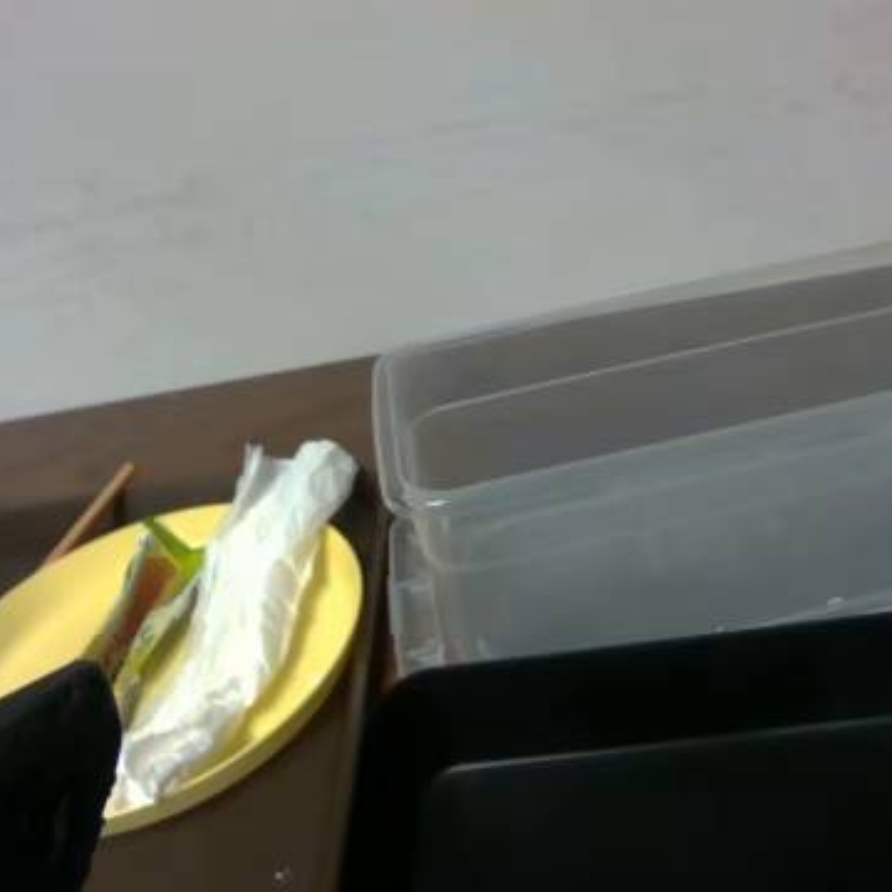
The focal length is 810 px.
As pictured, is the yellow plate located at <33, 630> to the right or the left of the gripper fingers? left
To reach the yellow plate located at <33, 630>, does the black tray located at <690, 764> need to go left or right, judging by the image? left
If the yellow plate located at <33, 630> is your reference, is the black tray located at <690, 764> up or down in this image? down
